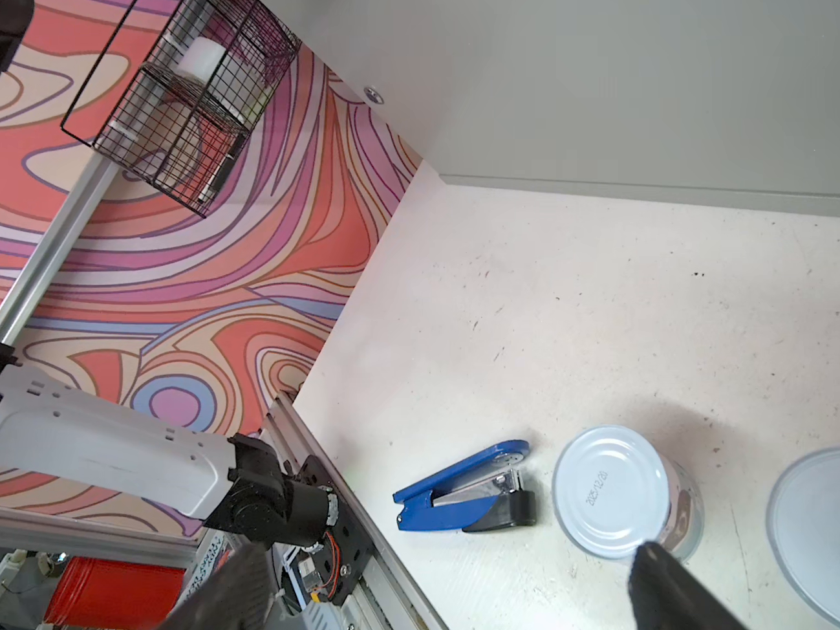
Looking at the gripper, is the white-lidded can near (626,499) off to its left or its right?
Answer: right
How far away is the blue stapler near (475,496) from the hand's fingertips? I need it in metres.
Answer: 0.299
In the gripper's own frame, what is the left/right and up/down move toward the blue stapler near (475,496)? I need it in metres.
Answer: right: 0.027, down: 0.211
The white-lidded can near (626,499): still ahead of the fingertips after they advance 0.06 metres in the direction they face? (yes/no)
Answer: yes
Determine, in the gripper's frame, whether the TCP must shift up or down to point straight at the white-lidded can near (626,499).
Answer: down
